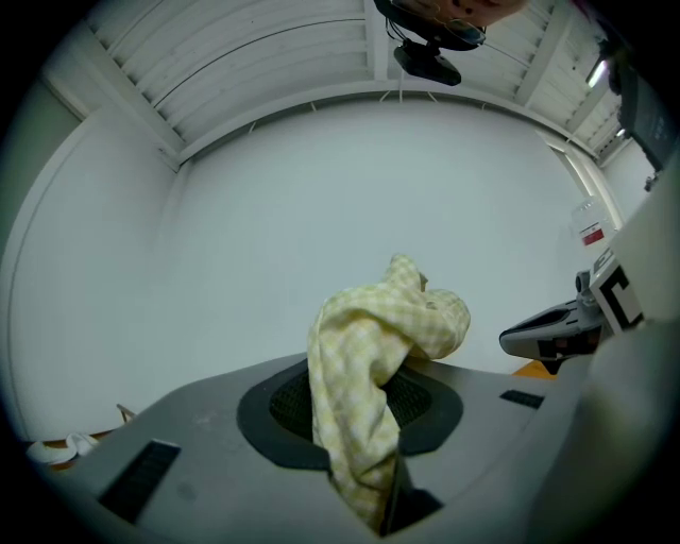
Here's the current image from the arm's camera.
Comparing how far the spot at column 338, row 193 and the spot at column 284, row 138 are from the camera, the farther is the spot at column 284, row 138.
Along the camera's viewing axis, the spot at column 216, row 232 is 73.0 cm out.
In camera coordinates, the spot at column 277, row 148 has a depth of 87.5 cm.
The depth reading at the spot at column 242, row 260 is 67.0 cm.
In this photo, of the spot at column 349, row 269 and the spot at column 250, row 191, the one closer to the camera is the spot at column 349, row 269.
